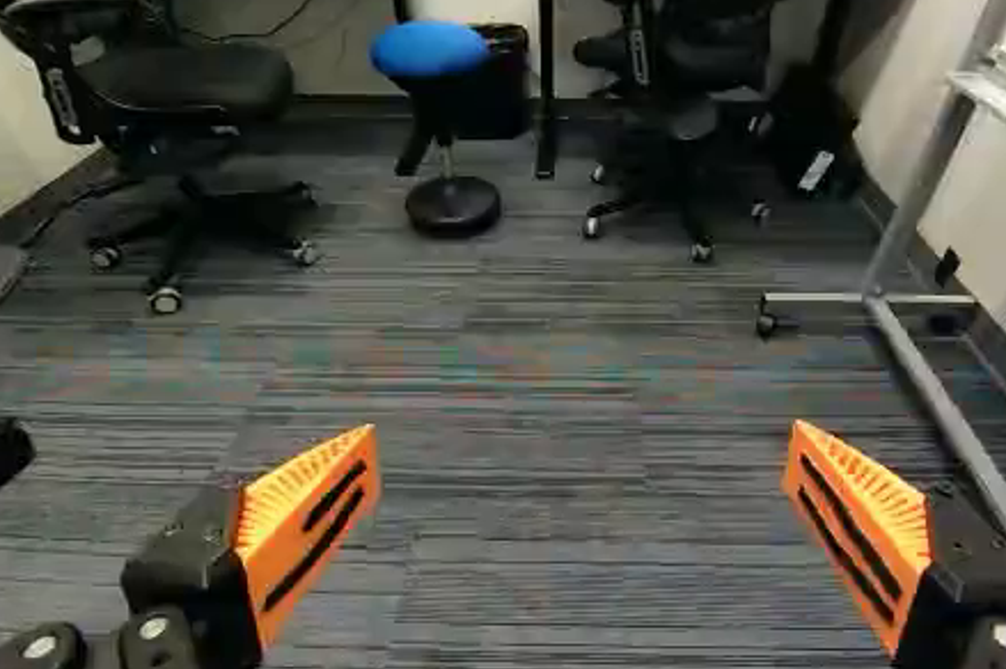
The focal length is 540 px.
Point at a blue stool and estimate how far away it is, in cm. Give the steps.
Pixel: (429, 60)
Edges: (429, 20), (443, 235)
Size in pixels = √((443 − 429)² + (235 − 20)²) = 215 px
Physical size ≈ 60.6 cm
Distance from the camera = focal length × physical size ÷ size in pixels = 540 × 60.6 ÷ 215 = 152.2 cm
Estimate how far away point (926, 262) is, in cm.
159.9
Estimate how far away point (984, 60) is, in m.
0.99
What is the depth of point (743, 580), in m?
0.96
